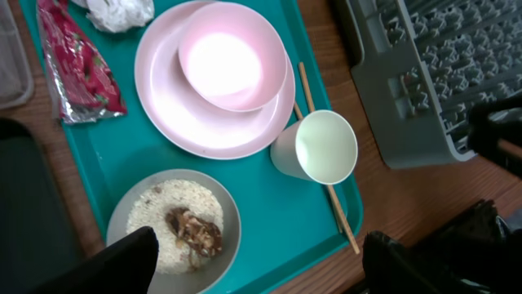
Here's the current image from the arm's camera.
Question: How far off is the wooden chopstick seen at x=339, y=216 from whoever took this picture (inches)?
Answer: 13.9 in.

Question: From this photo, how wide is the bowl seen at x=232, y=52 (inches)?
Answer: 4.8 in.

